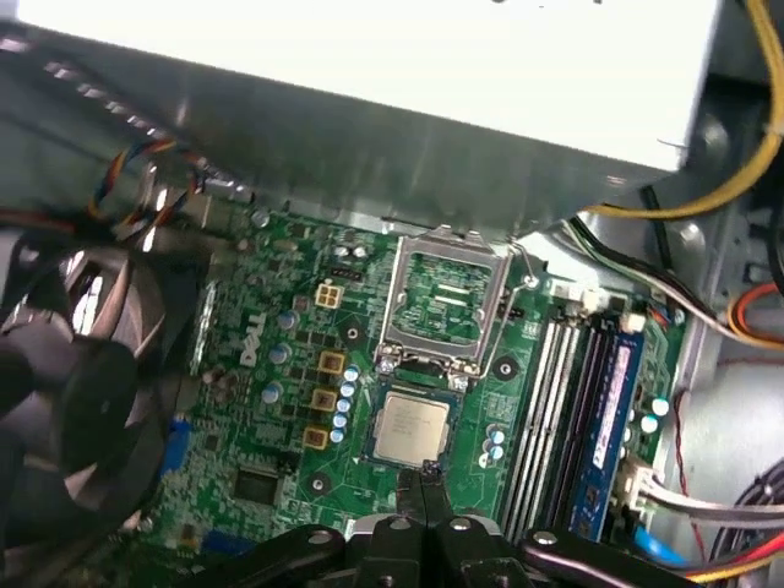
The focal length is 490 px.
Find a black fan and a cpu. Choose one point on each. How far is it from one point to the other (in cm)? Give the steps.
Black fan: pixel (74, 392), depth ≈ 12.3 cm
Cpu: pixel (412, 428), depth ≈ 22.7 cm
Difference in the image plane ≈ 9.8 cm
Depth difference = 22.7 - 12.3 = 10.4 cm
Straight-line distance = √(difference in the image plane² + depth difference²) = √(9.8² + 10.4²) = 14.3 cm
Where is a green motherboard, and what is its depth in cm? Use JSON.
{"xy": [270, 429], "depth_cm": 23.4}
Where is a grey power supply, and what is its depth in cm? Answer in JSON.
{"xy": [368, 74], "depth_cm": 9.1}
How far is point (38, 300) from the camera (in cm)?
11.2
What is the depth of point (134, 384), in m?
0.151
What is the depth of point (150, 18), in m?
0.091
